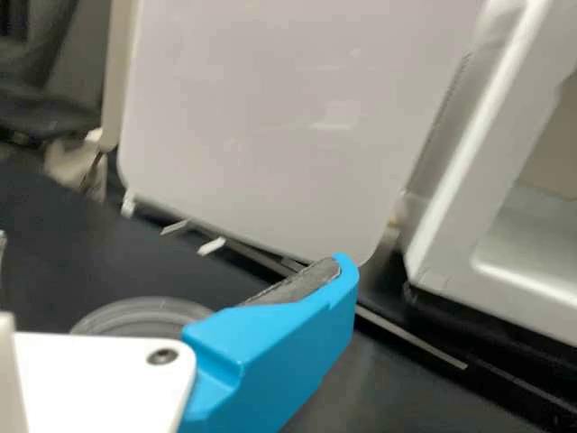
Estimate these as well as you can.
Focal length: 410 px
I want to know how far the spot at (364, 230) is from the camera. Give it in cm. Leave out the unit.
36.1
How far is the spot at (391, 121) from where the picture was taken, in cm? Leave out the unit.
32.3
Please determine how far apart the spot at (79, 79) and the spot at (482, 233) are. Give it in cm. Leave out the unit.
109.6
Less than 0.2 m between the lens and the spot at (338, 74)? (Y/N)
N
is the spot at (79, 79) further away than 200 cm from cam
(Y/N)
N
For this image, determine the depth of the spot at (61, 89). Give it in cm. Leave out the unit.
109.6
